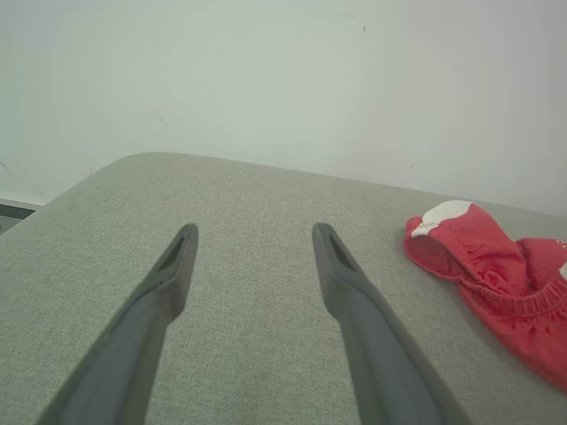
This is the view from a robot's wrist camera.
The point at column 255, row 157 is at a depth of 67.9cm.
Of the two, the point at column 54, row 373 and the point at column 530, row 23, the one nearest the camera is the point at column 54, row 373.
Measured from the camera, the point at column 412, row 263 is 31.5cm away.
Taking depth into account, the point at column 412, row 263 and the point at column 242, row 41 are 52.1cm apart.
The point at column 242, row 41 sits 57.2cm from the camera.
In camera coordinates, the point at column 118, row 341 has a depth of 5.8cm.
